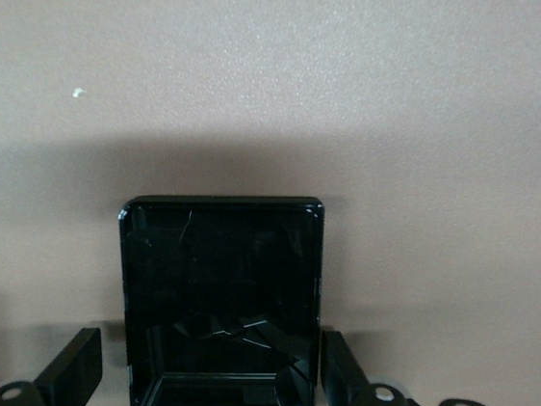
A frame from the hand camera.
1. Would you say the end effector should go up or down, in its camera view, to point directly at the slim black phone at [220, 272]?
Up
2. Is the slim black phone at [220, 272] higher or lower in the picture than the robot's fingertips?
Higher
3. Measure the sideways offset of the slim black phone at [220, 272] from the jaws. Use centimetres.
Right by 0.5 cm
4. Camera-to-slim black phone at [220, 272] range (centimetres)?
13.0 cm
